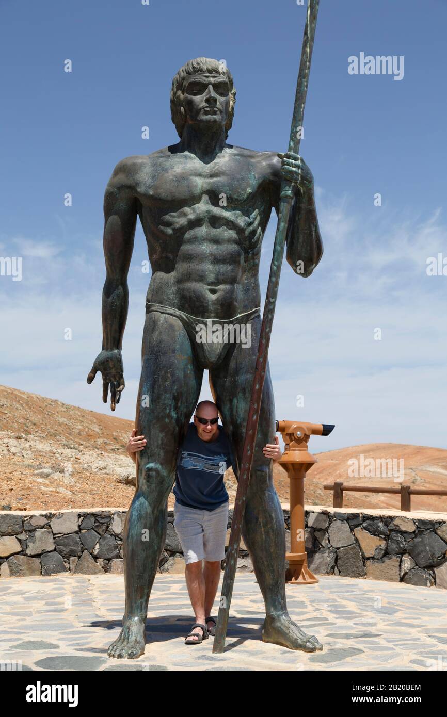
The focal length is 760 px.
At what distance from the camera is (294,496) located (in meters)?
7.11

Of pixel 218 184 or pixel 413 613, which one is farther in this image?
pixel 413 613

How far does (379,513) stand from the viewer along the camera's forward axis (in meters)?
7.41

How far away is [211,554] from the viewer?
4281mm

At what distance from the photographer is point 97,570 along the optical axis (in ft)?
25.4

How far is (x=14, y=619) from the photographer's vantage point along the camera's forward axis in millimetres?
4996

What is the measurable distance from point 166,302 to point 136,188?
660 millimetres

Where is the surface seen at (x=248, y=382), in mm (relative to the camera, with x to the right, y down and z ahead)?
(130, 125, 3932)

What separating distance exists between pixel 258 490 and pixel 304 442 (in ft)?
10.7

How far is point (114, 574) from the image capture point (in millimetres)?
7660

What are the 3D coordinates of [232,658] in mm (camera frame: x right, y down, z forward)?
(39, 1394, 3506)

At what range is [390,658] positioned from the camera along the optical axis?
3609mm

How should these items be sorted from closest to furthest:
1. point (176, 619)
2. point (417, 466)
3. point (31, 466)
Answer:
point (176, 619)
point (31, 466)
point (417, 466)

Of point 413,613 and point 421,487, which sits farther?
point 421,487

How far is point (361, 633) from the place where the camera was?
4.34 metres

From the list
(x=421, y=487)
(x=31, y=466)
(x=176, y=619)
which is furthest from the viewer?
(x=421, y=487)

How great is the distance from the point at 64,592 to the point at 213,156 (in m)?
4.04

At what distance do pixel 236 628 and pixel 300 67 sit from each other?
3.10 meters

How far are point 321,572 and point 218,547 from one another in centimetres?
356

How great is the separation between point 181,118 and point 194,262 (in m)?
0.90

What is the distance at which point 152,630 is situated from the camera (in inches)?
171

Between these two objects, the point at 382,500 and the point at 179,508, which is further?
the point at 382,500

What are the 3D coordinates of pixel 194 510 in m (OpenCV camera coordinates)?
(-0.16, 0.85, 4.24)
